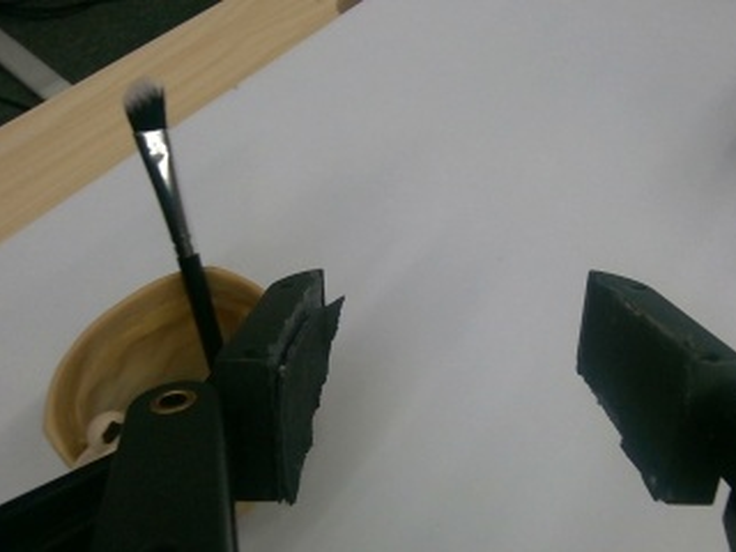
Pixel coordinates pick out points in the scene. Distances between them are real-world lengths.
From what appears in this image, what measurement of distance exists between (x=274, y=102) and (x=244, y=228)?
9.6cm

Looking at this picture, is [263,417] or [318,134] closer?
[263,417]

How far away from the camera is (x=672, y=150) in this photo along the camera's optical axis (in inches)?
12.44

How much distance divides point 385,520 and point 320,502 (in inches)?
1.13

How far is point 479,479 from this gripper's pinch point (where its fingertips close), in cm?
14.2

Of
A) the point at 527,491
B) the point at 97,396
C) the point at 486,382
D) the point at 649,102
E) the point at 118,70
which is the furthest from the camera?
the point at 118,70

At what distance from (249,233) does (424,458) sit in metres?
0.149

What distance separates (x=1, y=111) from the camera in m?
1.194

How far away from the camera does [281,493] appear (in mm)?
75

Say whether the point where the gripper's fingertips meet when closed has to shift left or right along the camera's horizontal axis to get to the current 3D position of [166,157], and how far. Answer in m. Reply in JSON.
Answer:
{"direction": "left", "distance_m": 0.082}

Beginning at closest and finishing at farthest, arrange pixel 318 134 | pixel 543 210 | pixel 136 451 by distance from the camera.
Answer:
pixel 136 451 < pixel 543 210 < pixel 318 134

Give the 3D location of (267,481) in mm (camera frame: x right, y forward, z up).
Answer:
(-14, 74, -30)

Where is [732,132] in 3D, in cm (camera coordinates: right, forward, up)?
(25.5, 32.5, 10.1)

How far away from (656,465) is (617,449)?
0.594 ft

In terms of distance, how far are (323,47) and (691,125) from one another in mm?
262

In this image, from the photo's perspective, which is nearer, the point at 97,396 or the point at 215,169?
the point at 97,396

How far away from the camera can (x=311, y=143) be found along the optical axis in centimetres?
31.0

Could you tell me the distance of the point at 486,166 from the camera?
1.001 feet

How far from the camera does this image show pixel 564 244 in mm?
280

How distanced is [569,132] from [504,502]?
0.234 metres

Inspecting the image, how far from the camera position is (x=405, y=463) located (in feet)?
0.738

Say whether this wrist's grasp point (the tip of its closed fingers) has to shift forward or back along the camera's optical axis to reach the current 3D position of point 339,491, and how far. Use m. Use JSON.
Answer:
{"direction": "forward", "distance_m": 0.107}

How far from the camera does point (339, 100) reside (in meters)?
0.328

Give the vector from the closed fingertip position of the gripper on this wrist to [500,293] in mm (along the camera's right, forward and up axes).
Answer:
(52, 153, -2)

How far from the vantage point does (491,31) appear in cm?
36.5

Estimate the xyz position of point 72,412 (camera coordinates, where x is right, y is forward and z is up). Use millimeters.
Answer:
(-94, 168, -44)
